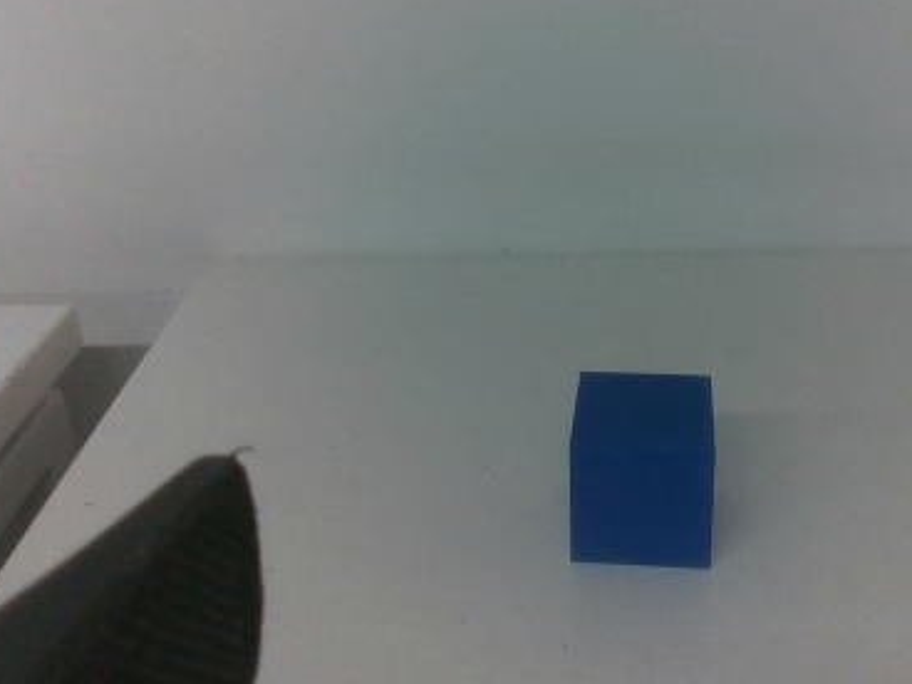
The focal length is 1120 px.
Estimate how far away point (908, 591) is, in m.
0.394
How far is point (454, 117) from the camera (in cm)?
61.6
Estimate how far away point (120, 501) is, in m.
0.446
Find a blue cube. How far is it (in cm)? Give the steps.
Location: (645, 412)
Endpoints: (639, 563), (645, 374)
Size in the image = √((645 - 639)² + (563 - 374)²) = 189 px
Actual size ≈ 6.8 cm
Distance from the camera = focal length · actual size / size in the image = 1120 · 6.8 / 189 = 40.3 cm
